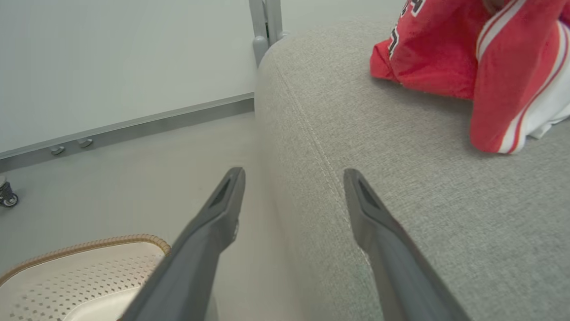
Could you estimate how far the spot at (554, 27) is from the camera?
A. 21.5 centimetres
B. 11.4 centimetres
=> B
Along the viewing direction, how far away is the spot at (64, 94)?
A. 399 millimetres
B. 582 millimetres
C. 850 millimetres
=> B
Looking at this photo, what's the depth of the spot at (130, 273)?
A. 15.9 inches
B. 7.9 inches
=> A
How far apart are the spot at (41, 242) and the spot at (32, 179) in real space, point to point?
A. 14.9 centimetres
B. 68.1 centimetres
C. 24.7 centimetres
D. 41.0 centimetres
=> C
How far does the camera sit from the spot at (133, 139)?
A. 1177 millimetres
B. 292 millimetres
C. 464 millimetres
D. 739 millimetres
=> D
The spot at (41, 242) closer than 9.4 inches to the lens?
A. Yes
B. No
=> B
